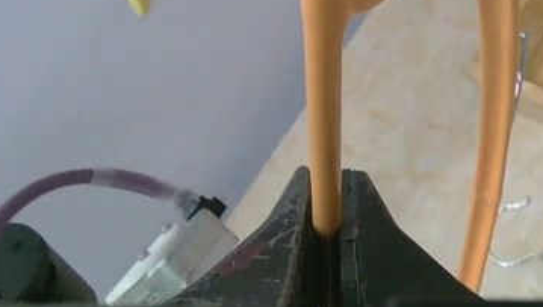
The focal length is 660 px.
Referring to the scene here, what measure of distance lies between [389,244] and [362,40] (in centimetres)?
79.2

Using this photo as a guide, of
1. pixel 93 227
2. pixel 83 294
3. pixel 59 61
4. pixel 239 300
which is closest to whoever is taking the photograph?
pixel 239 300

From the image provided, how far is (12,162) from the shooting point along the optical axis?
815 mm

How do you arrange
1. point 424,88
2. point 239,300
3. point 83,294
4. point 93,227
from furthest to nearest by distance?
point 93,227, point 424,88, point 83,294, point 239,300

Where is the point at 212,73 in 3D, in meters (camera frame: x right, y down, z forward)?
(-0.075, -0.107, 0.873)

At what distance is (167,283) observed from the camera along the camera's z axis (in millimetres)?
299

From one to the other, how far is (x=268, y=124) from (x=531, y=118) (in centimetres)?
42.4

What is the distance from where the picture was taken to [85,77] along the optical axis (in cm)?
81.3

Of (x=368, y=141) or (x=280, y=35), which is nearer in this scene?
(x=368, y=141)

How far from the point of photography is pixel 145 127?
86.3 cm

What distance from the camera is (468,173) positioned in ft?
2.00

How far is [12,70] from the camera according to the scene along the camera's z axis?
2.565 feet

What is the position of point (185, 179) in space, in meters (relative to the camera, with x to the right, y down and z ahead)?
(-0.112, 0.032, 0.905)

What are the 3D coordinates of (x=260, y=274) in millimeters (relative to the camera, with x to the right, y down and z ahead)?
(-1, 16, 88)

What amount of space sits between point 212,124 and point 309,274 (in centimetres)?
81.4

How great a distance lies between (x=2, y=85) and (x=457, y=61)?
0.52 meters

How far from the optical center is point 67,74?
0.81 m

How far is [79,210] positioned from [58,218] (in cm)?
2.6

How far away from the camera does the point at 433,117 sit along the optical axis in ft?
2.24

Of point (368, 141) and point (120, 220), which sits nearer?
point (368, 141)

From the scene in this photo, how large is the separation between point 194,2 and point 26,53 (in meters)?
0.20

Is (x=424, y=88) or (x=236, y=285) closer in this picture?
(x=236, y=285)

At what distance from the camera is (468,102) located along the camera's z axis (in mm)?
654
